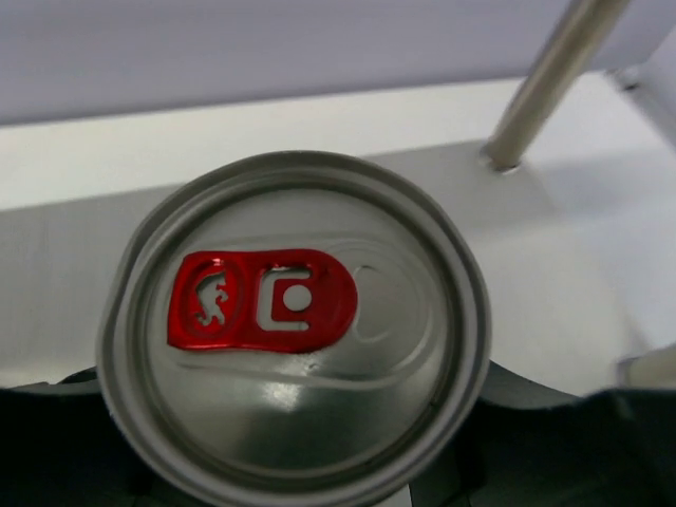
Relative to the spot at (68, 369), how far back does the spot at (231, 120) sit?
17.4 centimetres
What is the depth value of the shelf leg at (549, 85)?
22.0 centimetres
distance the shelf leg at (549, 85) and the spot at (231, 120)
24.5 centimetres
Which one is deeper in the image, the spot at (142, 73) or the spot at (473, 186)?
the spot at (142, 73)
